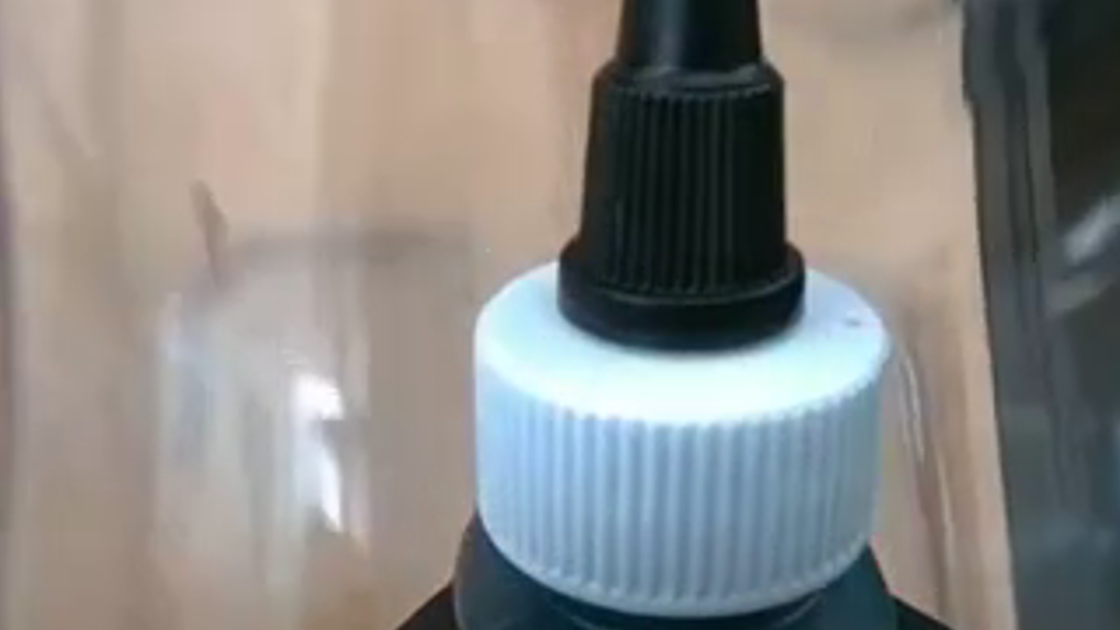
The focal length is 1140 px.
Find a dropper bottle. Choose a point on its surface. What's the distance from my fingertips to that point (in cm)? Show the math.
Where the fingertips would meet: pixel (661, 586), depth ~ 11.0 cm
Dropper bottle: pixel (673, 610), depth ~ 7.2 cm
Ahead = object depth - fingertip depth = 7.2 - 11.0 = -3.8 cm
Right of the fingertips ~ -0.3 cm
Down from the fingertips ~ -0.5 cm
Straight-line distance = sqrt(ahead**2 + right**2 + down**2) = sqrt((-3.8)**2 + (-0.3)**2 + (-0.5)**2) = 3.8 cm
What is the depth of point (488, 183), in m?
0.211
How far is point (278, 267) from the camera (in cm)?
19.5
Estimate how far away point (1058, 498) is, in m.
0.235
